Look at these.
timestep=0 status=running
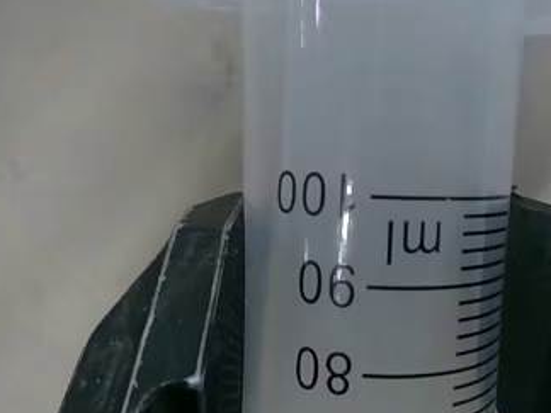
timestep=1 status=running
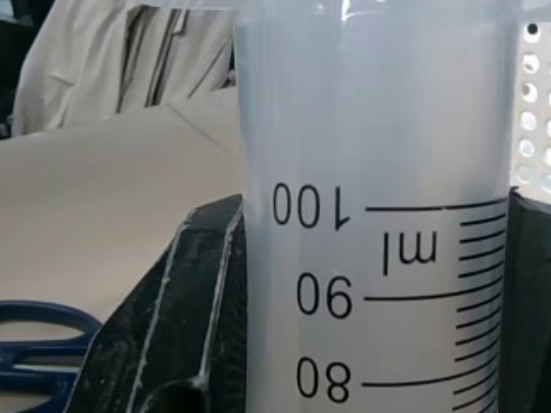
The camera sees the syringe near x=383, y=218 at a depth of 0.073 meters.
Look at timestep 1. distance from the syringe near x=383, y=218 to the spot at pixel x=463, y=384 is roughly 0.023 meters
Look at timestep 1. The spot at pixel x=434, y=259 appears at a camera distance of 0.073 meters.
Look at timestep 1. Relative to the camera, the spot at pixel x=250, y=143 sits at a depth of 0.081 meters.
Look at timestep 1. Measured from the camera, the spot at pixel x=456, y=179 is 0.073 meters away.
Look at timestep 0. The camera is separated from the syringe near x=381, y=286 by 0.075 meters.
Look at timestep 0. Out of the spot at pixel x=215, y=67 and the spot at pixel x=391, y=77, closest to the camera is the spot at pixel x=391, y=77.
